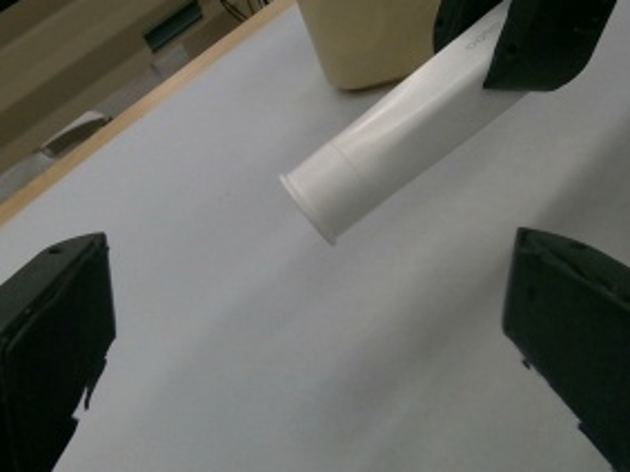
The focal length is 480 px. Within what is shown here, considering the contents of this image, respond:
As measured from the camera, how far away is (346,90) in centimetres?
32.1

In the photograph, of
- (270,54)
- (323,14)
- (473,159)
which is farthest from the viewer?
(270,54)

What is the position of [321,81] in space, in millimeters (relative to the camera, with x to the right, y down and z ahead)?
(4, -109, 343)

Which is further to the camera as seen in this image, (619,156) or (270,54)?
(270,54)

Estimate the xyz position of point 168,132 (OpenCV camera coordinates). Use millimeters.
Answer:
(-117, -82, 371)

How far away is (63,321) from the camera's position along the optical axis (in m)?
0.073

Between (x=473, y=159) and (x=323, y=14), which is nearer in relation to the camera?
(x=473, y=159)

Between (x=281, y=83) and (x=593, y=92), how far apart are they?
20.2 cm

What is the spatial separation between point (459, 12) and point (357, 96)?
17.0cm

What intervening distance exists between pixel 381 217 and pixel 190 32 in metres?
1.464

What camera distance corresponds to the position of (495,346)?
0.171m

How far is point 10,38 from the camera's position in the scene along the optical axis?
1.148 m

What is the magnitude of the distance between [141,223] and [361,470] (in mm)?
203

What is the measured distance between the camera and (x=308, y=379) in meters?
0.184

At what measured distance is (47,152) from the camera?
69.53 inches

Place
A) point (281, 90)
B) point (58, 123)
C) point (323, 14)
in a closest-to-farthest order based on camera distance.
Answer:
1. point (323, 14)
2. point (281, 90)
3. point (58, 123)

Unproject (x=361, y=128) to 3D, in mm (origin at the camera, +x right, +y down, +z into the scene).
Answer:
(13, -31, 138)

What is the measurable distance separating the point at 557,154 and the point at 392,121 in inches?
4.72

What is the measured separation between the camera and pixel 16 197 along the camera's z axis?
1.419 feet

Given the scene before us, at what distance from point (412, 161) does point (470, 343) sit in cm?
7.3

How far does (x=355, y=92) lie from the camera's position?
31.5cm

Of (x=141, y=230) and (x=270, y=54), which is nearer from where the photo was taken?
(x=141, y=230)

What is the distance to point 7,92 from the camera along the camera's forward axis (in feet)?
3.902
